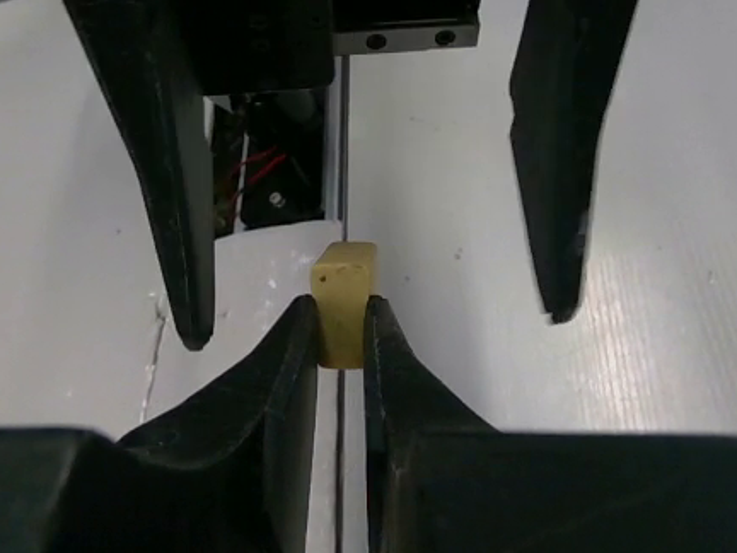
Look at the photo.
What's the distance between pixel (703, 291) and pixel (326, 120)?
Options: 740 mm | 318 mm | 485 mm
318 mm

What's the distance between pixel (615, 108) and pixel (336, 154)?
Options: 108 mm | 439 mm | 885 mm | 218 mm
218 mm

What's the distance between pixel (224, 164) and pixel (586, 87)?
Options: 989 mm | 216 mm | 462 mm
462 mm

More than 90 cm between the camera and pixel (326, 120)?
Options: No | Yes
No

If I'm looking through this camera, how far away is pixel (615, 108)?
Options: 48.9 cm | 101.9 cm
48.9 cm

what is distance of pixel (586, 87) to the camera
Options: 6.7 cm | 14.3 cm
14.3 cm

